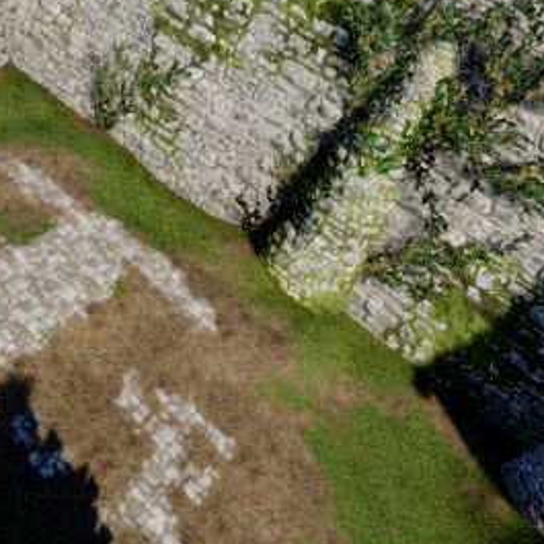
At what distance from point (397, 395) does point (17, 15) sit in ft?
65.2

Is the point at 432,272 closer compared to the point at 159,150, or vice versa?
the point at 432,272

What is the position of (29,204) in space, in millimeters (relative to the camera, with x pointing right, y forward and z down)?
(-7743, 20094, -2142)

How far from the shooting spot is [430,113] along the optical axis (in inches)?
755

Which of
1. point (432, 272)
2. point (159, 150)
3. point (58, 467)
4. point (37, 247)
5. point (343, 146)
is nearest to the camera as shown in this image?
point (58, 467)

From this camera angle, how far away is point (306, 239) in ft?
71.9

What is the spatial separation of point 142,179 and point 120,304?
618 centimetres

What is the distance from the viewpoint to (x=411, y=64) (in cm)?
1888

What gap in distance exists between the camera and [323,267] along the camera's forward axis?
2221 cm

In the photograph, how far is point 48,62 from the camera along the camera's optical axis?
24757mm

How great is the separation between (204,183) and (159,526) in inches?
472

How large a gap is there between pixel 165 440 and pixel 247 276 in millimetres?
6604

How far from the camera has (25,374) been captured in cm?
1637

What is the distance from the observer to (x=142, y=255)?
20.9 meters

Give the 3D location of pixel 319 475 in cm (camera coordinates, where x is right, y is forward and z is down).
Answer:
(106, 1933, 512)

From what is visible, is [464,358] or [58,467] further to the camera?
[464,358]

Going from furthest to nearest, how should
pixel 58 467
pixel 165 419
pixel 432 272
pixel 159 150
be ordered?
pixel 159 150 > pixel 432 272 > pixel 165 419 > pixel 58 467

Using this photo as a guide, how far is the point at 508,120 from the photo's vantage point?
18.9 metres

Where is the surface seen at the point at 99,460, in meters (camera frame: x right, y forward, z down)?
(-4.14, 16.20, 4.28)

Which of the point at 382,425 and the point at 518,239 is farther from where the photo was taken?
the point at 382,425

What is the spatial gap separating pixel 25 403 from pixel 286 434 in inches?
284

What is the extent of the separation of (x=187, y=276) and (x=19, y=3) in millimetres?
13396

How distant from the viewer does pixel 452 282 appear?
21.8 metres
